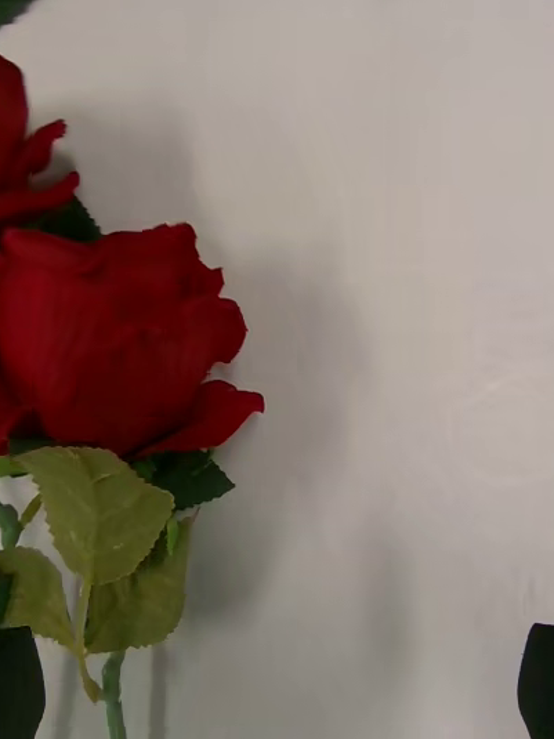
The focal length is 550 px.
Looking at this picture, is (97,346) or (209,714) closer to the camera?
(97,346)

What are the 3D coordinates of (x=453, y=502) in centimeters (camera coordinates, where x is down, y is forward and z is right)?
(4.2, 17.1, 5.6)

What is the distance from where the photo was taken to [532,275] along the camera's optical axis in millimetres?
167

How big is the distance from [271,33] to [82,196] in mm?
86

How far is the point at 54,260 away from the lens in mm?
123

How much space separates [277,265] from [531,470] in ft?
0.338

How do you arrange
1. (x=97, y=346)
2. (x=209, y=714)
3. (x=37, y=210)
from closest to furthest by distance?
(x=97, y=346) < (x=37, y=210) < (x=209, y=714)

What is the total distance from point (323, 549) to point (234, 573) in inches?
1.28

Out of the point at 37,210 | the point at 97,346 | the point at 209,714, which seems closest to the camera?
the point at 97,346

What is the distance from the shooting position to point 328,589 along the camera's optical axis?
0.179m

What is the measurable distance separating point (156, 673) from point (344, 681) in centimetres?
6.6

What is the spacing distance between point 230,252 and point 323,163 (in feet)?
0.138

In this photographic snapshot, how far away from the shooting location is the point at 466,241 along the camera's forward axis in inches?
6.70

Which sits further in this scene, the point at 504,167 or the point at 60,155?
the point at 60,155

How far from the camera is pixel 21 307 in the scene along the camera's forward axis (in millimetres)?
124

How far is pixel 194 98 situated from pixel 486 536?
174 mm

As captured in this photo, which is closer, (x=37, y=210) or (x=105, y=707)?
(x=37, y=210)

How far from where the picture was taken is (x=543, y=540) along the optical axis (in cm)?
16.7

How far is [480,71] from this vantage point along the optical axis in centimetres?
16.9

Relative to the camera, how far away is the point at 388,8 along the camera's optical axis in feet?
0.571

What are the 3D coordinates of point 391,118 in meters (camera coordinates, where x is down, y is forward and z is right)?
(-0.080, 0.174, 0.037)

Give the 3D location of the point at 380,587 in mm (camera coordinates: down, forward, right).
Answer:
(71, 176, 34)

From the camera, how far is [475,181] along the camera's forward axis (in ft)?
0.556
